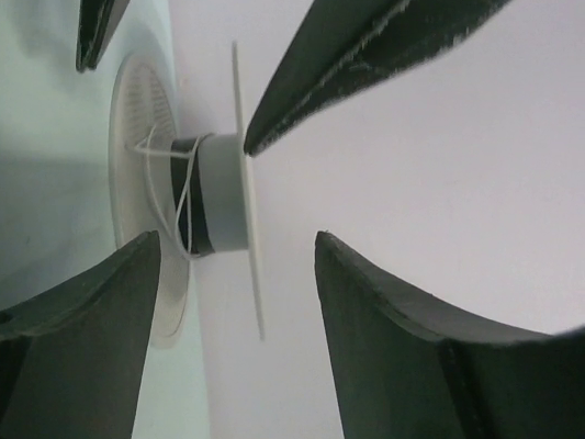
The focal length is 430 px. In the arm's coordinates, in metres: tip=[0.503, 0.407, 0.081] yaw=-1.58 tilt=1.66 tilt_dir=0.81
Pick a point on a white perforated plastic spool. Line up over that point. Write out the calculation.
White perforated plastic spool: at (139, 99)
Where the gripper would land: (58, 262)
Offset right in the image ~ -0.073 m, ignoring height (the point only appears right of the landing spot because of the viewpoint)
Offset up in the image ~ 0.123 m
Image right, in the arm's axes = (cos(yaw), sin(yaw)) = (cos(-1.58), sin(-1.58)) = (-0.009, -1.000)
Image up, in the arm's axes = (-sin(yaw), cos(yaw)) = (1.000, -0.009)
Move = offset right * image right + offset up * image up = -0.073 * (-0.009, -1.000) + 0.123 * (1.000, -0.009) = (0.124, 0.072) m
Target = tip + move = (0.503, 0.407) + (0.124, 0.072) = (0.627, 0.479) m
Length of the move = sqrt(0.124**2 + 0.072**2) = 0.143 m
Lined up to begin with (within 0.02 m)? 0.143 >= 0.02, so no
